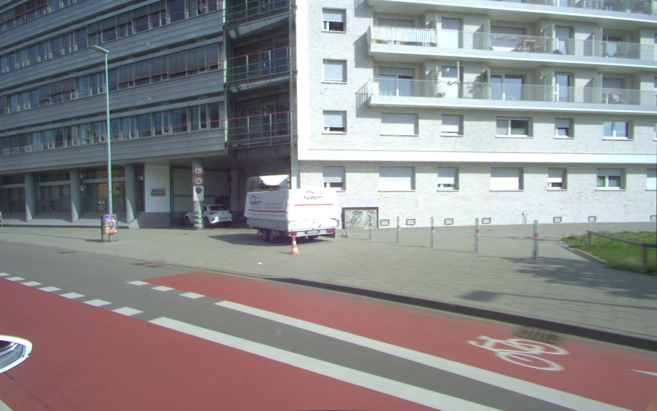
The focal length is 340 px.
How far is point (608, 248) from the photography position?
1055cm

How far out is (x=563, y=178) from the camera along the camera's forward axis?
71.7 ft

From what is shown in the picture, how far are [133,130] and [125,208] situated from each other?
551 cm

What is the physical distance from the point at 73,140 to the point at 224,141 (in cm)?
1401

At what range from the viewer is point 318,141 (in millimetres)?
18926

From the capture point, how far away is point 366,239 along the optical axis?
45.0 feet

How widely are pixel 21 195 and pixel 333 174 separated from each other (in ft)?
96.1

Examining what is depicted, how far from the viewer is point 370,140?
19338mm

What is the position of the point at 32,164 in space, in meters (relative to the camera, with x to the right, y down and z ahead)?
(-23.82, -3.61, 26.99)

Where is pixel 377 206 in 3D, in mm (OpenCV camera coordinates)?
(2875, -324, 19995)

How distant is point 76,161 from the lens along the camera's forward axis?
24394 millimetres

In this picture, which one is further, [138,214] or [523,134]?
[138,214]

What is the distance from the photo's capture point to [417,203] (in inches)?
799

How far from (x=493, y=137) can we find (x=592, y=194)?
26.4 ft

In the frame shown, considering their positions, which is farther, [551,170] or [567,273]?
[551,170]

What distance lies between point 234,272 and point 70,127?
990 inches

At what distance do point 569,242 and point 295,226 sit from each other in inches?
417

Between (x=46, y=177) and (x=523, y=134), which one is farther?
(x=46, y=177)

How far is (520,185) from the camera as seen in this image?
21430 mm

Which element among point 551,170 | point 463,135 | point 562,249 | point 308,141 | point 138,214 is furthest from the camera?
point 138,214

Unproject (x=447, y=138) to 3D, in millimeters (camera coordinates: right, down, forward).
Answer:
(7046, -4161, 19956)

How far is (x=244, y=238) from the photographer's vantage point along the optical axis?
49.8ft

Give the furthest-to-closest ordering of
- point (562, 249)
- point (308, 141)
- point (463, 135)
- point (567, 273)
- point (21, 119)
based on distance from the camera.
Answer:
point (21, 119) > point (463, 135) > point (308, 141) > point (562, 249) > point (567, 273)
